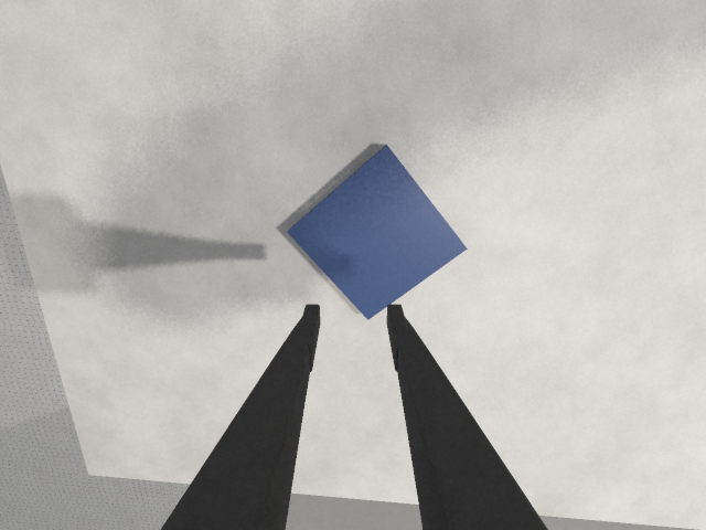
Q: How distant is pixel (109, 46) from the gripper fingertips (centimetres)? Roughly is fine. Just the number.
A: 19
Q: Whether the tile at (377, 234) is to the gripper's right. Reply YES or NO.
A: YES.
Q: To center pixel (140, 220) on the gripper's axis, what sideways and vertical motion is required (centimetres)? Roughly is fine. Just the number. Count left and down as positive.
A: +13, -2
